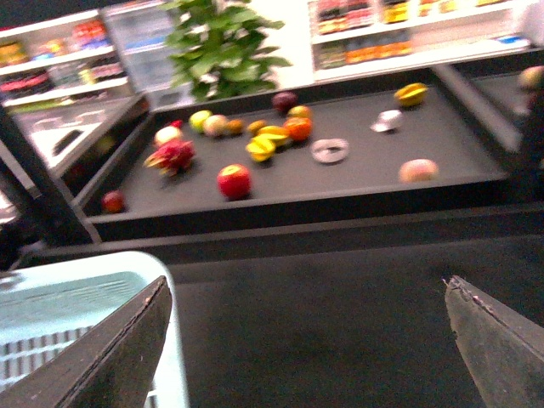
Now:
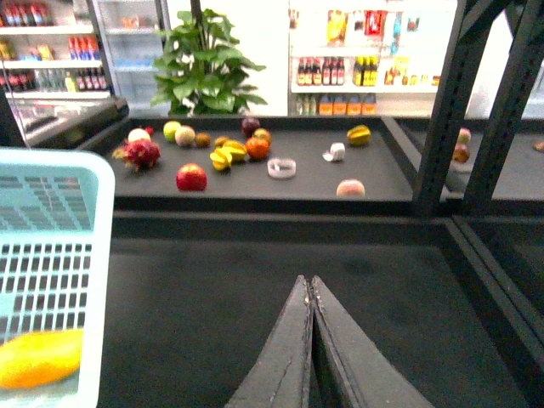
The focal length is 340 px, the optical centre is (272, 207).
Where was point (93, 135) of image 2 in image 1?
[123, 141]
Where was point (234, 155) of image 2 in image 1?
[273, 142]
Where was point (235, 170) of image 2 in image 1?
[278, 158]
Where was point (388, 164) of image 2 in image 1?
[453, 127]
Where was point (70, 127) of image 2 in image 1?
[98, 138]
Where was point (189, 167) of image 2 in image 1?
[230, 169]
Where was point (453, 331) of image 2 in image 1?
out of view
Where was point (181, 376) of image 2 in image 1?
out of view
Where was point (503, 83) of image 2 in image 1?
out of view
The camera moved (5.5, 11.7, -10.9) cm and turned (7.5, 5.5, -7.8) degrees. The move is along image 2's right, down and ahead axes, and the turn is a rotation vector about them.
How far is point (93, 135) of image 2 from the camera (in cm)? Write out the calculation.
In image 1: (123, 141)
Lens distortion: small
Corrected for the turn = (123, 141) rotated by (-7.5, -5.5, 7.8) degrees = (94, 162)
Parallax in y = 162 - 135 = 27 px
Pixels from centre = 162 - 207 = -45 px
Depth = (focal length * move down - pixels from centre * move ahead) / parallax = (340 * 11.7 - (-45) * (-10.9)) / 27 = (3978 - 490.5) / 27 = 3487.5 / 27 = 129.2 cm
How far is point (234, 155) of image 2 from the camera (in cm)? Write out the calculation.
In image 1: (273, 142)
Lens distortion: small
Corrected for the turn = (273, 142) rotated by (-7.5, -5.5, 7.8) degrees = (246, 186)
Parallax in y = 186 - 155 = 31 px
Pixels from centre = 186 - 207 = -21 px
Depth = (focal length * move down - pixels from centre * move ahead) / parallax = (340 * 11.7 - (-21) * (-10.9)) / 31 = (3978 - 228.9) / 31 = 3749.1 / 31 = 120.9 cm
